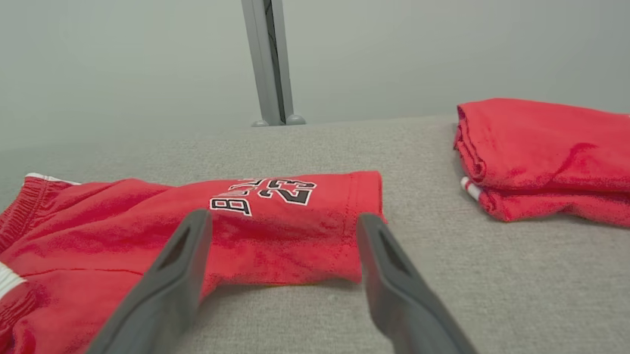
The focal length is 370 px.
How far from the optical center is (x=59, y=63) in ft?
2.197

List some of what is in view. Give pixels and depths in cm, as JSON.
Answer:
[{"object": "printed leg", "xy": [275, 221], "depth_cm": 20.7}]

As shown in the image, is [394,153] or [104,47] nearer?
[394,153]

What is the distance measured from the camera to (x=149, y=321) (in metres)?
0.067

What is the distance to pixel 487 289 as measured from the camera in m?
0.211

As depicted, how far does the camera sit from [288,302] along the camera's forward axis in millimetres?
208

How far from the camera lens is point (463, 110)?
0.367 m

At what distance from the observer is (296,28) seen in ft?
2.089

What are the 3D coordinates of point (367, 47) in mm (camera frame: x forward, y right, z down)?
(647, 87, -219)

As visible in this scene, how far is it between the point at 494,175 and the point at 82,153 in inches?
16.57

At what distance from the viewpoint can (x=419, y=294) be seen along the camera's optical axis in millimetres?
79

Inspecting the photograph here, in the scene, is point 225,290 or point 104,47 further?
point 104,47

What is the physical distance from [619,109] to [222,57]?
27.66 inches

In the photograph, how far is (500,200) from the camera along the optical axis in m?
0.256

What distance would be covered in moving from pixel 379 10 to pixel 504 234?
479mm

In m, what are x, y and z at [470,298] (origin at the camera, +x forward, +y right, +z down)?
(0.207, 0.086, 0.068)

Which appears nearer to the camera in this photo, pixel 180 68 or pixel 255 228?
pixel 255 228

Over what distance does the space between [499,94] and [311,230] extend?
598mm
